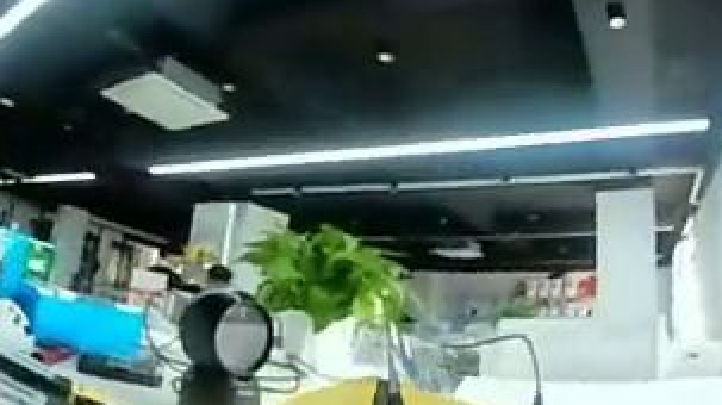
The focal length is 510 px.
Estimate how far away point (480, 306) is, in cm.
523.6
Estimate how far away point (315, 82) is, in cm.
386.0
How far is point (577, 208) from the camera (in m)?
5.449
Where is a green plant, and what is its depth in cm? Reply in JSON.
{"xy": [325, 275], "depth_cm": 96.5}
